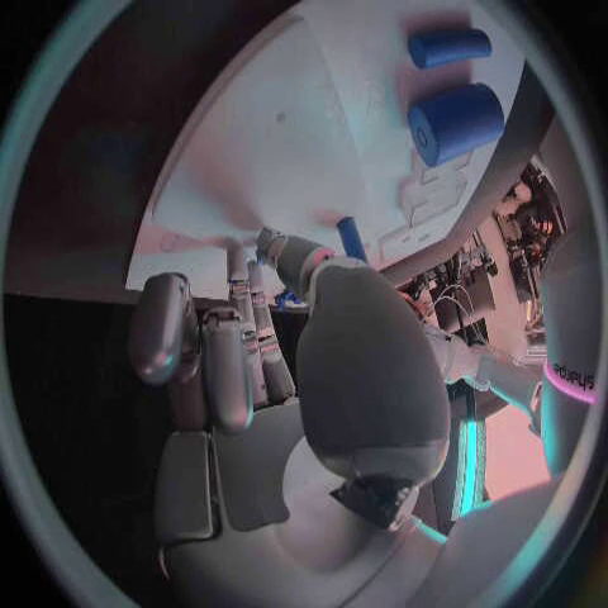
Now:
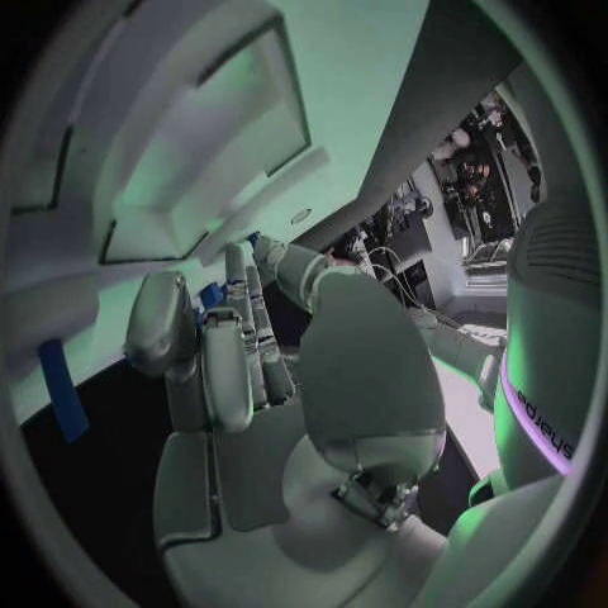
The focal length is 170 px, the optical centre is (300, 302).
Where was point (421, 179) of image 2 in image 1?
[487, 234]
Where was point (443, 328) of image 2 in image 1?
[499, 359]
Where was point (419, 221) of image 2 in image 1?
[485, 277]
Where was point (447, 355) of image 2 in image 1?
[504, 384]
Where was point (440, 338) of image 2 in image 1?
[496, 369]
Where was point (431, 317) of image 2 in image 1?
[491, 352]
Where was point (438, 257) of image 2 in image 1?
[501, 319]
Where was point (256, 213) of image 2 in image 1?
[417, 227]
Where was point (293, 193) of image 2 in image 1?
[431, 222]
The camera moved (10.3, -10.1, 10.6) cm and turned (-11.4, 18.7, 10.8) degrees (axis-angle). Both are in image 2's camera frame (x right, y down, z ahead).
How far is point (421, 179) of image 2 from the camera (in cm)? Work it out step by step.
Same point in image 1: (487, 234)
Lens distortion: too large to triangulate
Estimated depth ≈ 210.3 cm
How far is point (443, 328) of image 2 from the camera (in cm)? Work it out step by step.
Same point in image 1: (499, 359)
Lens distortion: too large to triangulate
Estimated depth ≈ 38.4 cm
